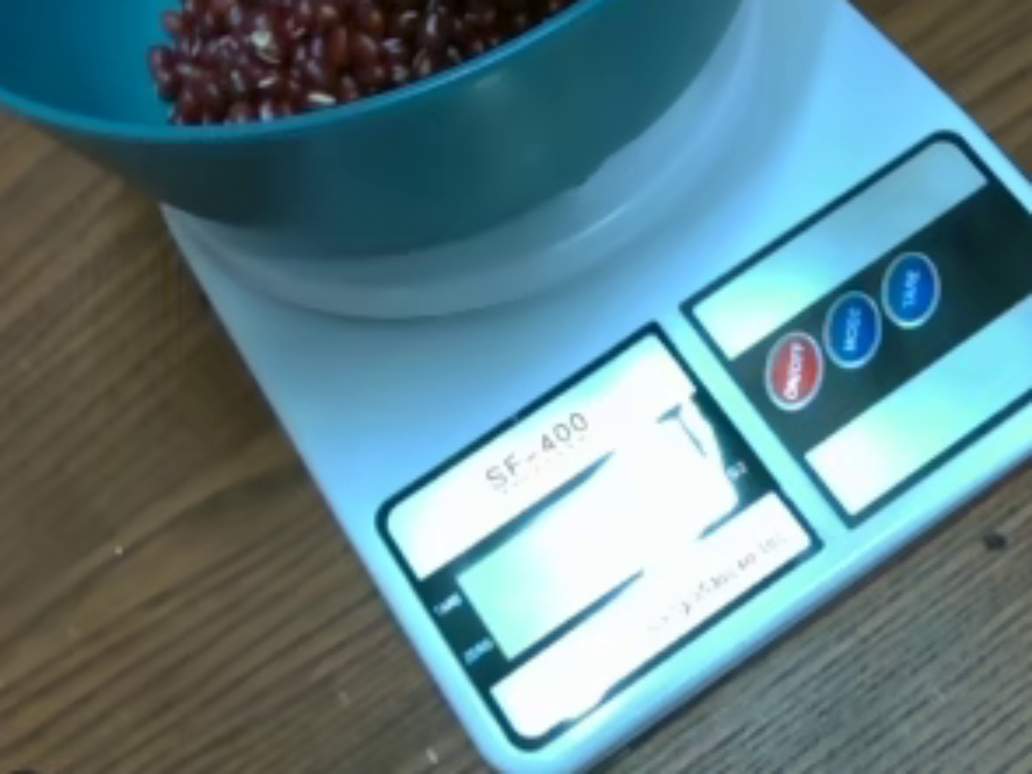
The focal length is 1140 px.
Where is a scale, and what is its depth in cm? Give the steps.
Location: (645, 404)
Edges: (338, 516), (973, 126)
Apparent span = sqrt((973 - 338)^2 + (516 - 126)^2) = 745 px
True span ≈ 15.1 cm
Depth = focal length * true span / apparent span = 1140 * 15.1 / 745 = 23.1 cm
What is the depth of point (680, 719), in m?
0.22
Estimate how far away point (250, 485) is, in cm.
25.3
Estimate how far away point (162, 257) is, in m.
0.28
